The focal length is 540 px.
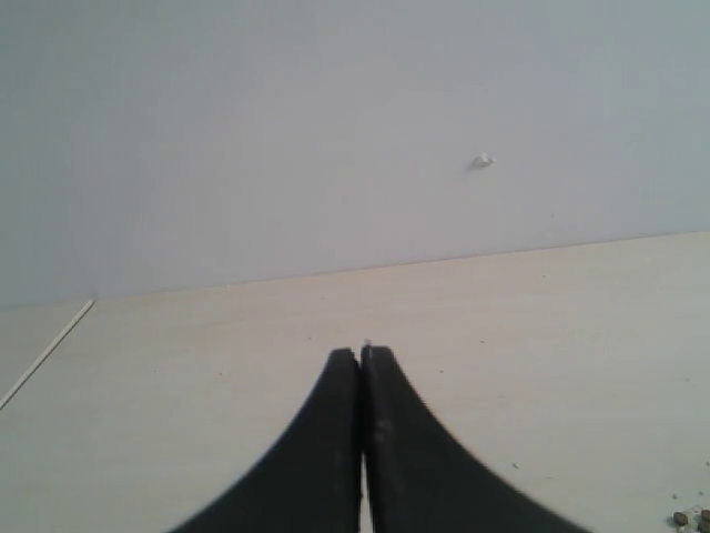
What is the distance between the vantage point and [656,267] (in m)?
0.622

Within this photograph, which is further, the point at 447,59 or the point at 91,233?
the point at 91,233

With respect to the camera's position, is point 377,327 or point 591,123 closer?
point 377,327

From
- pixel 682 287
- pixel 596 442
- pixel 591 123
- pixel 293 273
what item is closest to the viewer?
pixel 596 442

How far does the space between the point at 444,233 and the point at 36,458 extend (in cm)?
48.7

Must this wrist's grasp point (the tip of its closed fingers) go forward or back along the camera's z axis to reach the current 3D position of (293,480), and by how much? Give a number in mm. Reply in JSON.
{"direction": "back", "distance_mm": 51}

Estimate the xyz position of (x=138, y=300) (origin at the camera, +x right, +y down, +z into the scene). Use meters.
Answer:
(-0.282, 0.077, 0.721)

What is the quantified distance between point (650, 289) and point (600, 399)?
201 mm

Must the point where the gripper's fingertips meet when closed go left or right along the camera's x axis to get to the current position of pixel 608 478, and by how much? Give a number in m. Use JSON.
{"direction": "right", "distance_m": 0.167}

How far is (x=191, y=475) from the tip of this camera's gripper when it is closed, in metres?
0.352

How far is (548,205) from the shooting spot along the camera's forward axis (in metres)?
0.681

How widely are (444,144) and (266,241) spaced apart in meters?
0.251

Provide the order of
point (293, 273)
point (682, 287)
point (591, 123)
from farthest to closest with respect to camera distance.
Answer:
point (293, 273) → point (591, 123) → point (682, 287)

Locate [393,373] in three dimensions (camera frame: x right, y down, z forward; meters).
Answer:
(0.008, 0.025, 0.102)

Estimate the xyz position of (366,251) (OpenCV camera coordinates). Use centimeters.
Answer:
(1.8, 1.3, 70.6)

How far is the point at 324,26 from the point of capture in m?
0.578

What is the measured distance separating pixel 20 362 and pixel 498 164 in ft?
1.932

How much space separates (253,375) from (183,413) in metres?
0.071

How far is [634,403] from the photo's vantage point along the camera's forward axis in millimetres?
426

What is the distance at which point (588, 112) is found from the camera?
2.058 ft

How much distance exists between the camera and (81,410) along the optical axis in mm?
512

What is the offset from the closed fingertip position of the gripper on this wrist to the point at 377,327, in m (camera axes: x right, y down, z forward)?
(0.025, 0.059, 0.461)

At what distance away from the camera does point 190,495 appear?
1.308ft

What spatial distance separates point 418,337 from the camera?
1.811 ft

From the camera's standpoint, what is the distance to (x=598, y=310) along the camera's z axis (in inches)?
21.84

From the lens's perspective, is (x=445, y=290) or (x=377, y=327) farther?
(x=445, y=290)

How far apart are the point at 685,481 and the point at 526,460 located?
0.098m
